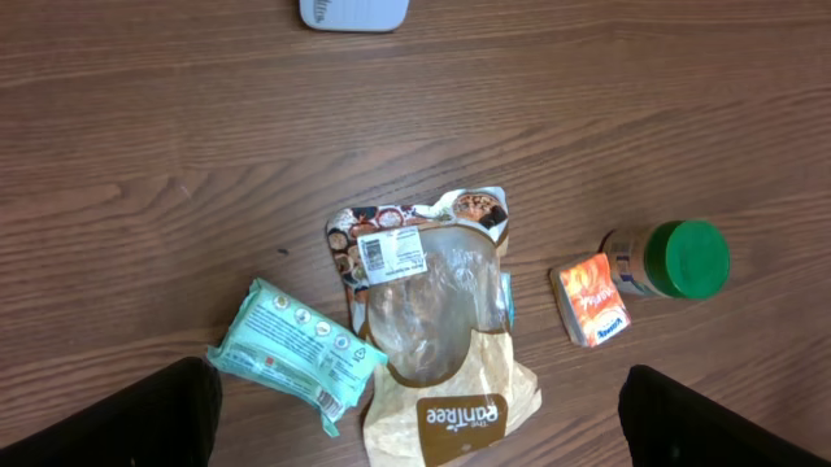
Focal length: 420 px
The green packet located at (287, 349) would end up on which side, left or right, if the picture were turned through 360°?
left
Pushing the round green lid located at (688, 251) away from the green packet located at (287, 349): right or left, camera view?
right
